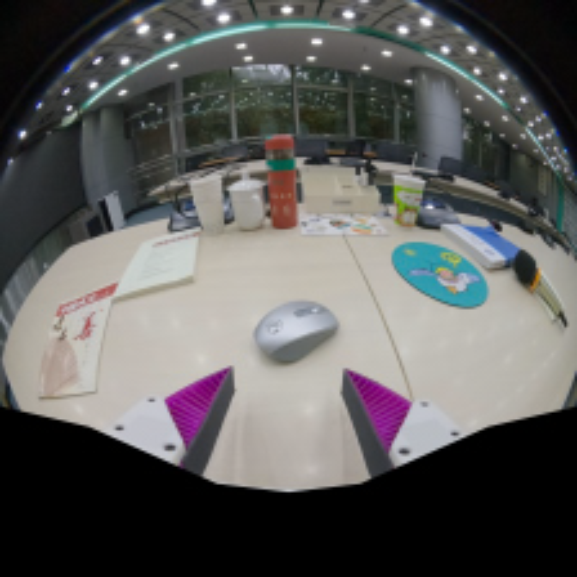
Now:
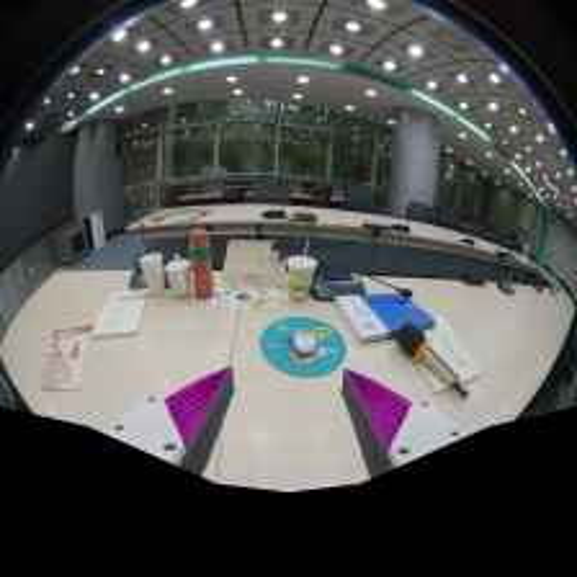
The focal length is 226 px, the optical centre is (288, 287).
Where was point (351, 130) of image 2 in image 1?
[369, 90]
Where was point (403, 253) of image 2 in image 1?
hidden
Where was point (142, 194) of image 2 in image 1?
[159, 169]
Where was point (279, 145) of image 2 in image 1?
[297, 106]
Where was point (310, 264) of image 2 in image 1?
[419, 180]
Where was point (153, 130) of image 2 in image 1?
[161, 107]
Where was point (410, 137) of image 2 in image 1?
[431, 96]
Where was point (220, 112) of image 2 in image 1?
[231, 80]
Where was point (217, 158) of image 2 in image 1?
[235, 124]
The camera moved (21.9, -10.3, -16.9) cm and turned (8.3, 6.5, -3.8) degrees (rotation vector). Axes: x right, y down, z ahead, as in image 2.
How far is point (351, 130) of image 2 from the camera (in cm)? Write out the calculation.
In image 1: (369, 90)
Lens distortion: too large to triangulate
Depth ≈ 446.0 cm
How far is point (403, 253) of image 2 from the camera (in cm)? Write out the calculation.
In image 1: hidden, so can't triangulate
Depth ≈ 255.1 cm
